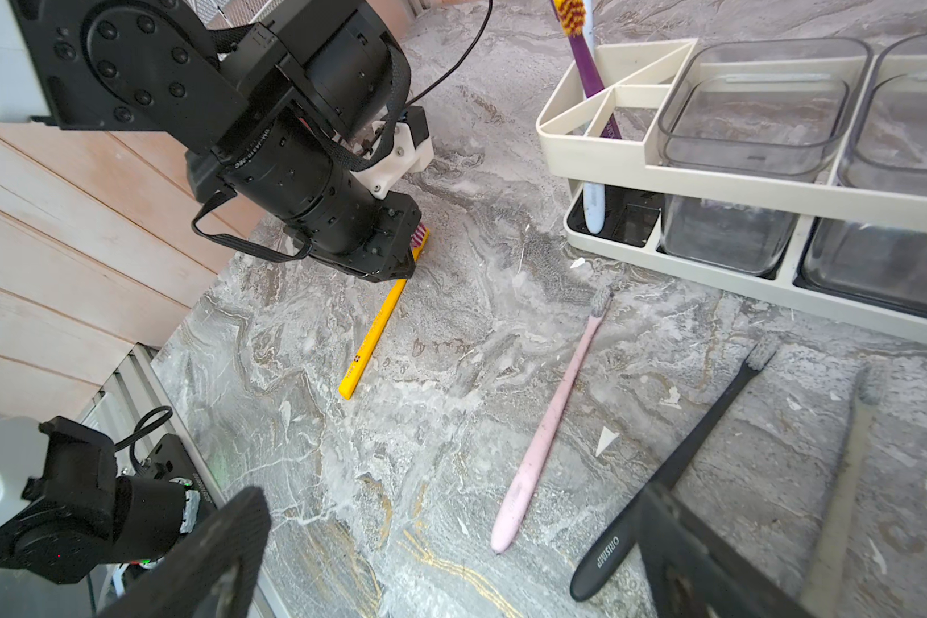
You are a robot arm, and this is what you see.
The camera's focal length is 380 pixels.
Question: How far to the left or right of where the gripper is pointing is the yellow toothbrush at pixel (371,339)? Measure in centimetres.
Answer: left by 8

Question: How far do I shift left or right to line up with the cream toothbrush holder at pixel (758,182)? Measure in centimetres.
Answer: right by 15

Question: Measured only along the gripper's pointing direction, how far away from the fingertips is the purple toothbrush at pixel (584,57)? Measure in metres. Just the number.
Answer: 0.19

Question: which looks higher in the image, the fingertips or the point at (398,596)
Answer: The fingertips.

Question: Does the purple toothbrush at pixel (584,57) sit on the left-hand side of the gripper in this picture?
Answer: No.

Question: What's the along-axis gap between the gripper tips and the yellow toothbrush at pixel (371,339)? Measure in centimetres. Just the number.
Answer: 25

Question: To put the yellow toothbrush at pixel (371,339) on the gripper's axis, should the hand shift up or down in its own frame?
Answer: down

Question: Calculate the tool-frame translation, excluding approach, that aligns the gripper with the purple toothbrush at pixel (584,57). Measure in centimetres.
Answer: right by 7, up by 10

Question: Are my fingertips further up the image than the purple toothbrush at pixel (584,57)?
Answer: No.

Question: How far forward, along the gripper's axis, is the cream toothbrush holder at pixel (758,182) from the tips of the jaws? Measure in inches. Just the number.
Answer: 5

